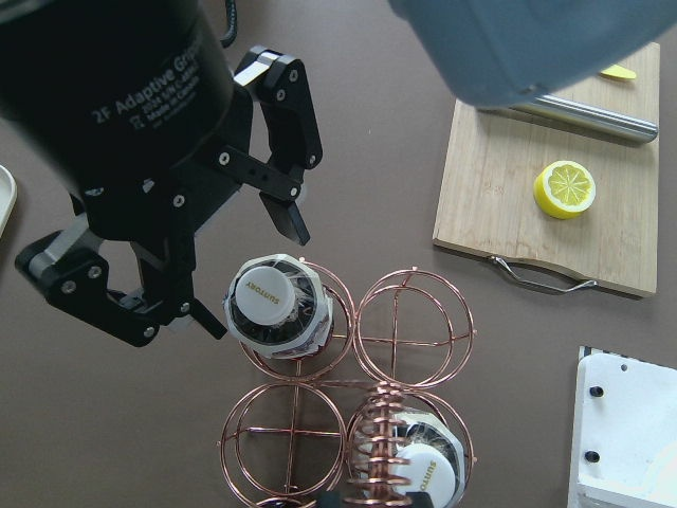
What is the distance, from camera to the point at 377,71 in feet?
1.86

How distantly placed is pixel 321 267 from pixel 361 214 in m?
0.07

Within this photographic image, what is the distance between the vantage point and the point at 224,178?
22.0 centimetres

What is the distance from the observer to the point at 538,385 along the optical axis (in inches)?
18.92

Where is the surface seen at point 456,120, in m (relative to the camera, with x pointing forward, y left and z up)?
(0.545, -0.130, 0.151)

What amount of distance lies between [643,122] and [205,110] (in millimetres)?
545

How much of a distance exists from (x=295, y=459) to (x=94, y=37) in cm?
38.9

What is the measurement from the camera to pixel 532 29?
14.4 cm

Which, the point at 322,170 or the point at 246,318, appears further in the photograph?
the point at 322,170

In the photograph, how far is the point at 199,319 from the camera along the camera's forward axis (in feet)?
0.83

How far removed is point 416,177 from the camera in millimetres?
533

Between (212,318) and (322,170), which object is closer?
(212,318)

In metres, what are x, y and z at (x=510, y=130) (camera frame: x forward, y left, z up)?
(0.546, -0.190, 0.140)

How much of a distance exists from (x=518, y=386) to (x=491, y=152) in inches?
9.69

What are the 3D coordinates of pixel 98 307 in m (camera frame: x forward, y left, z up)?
(0.205, 0.100, -0.021)

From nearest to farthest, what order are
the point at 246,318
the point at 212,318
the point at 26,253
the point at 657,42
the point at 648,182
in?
the point at 26,253 → the point at 212,318 → the point at 246,318 → the point at 648,182 → the point at 657,42

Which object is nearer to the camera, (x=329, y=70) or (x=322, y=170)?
(x=322, y=170)

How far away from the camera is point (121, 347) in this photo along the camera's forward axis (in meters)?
0.45

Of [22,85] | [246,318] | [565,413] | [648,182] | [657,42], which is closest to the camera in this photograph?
[22,85]

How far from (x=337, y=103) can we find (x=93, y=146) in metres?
0.42

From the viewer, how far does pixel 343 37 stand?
22.72 inches

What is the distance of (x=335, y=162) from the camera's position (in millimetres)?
528

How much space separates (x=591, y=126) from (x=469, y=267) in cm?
21.6
